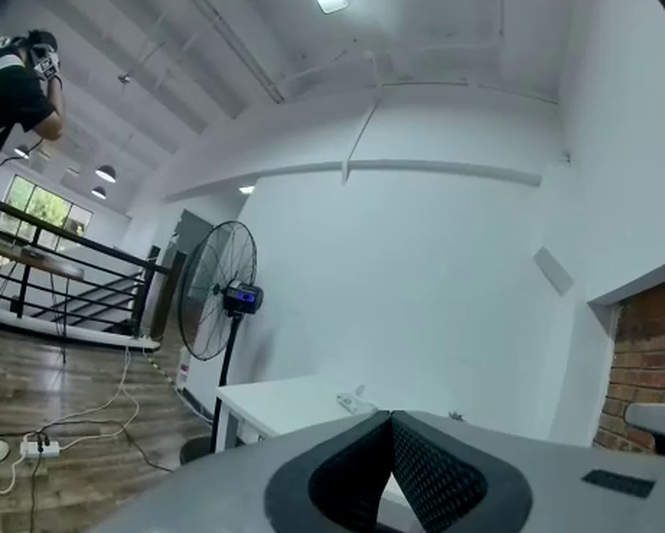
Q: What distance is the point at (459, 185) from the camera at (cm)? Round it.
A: 109 centimeters.
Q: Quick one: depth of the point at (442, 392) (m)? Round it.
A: 0.75 meters.
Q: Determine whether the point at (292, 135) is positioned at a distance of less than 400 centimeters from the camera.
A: Yep.
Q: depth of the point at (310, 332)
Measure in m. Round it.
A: 1.18 meters.
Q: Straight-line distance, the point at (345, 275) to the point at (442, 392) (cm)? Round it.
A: 78 centimeters.
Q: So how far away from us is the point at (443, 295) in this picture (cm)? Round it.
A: 91 centimeters.
